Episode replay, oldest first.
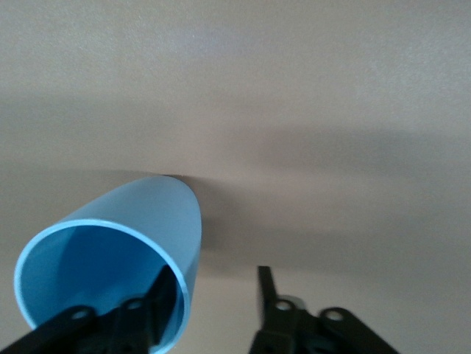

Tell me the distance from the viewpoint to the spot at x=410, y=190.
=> Its depth is about 0.213 metres.
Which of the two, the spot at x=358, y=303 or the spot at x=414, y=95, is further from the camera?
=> The spot at x=358, y=303 is further.
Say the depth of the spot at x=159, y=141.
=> Maybe 0.208 metres.
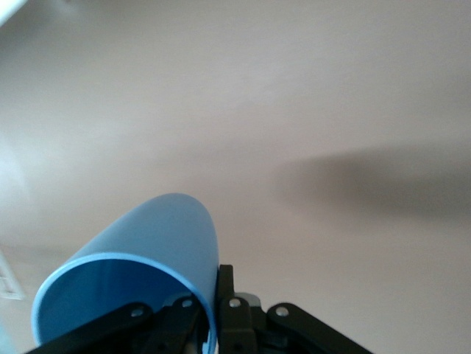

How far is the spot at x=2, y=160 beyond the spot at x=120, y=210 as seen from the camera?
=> Approximately 0.178 metres.
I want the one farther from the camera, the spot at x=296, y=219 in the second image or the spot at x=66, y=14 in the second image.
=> The spot at x=66, y=14 in the second image, by depth.
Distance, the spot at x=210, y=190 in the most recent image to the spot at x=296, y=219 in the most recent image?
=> Approximately 0.128 metres.
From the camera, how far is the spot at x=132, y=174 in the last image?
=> It's 0.482 metres away.
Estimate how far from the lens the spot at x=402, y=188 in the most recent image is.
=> 0.286 metres or so.
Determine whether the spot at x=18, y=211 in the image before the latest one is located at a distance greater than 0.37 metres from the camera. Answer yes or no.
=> No
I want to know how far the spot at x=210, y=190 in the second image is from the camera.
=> It's roughly 0.408 metres from the lens.
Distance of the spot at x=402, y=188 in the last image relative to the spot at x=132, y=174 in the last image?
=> Best guess: 0.397 metres.
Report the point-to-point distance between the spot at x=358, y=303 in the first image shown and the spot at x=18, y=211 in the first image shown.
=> About 0.294 metres apart.
